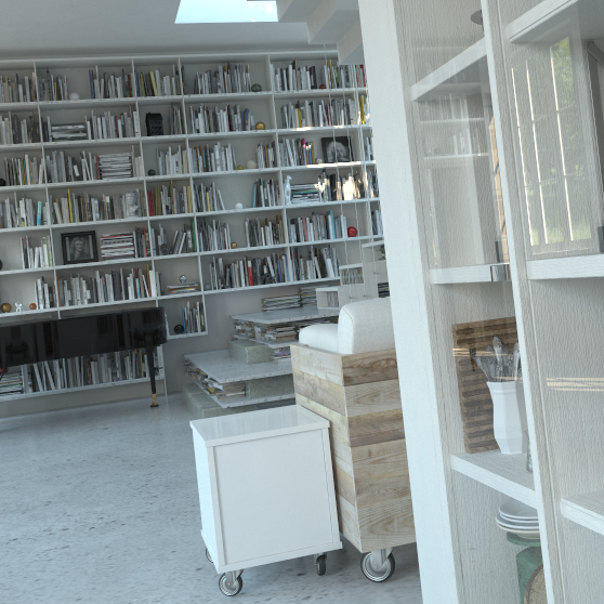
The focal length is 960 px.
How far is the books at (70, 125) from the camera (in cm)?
879.6
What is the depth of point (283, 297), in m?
9.327
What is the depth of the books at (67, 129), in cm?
879.1
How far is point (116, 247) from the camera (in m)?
8.855
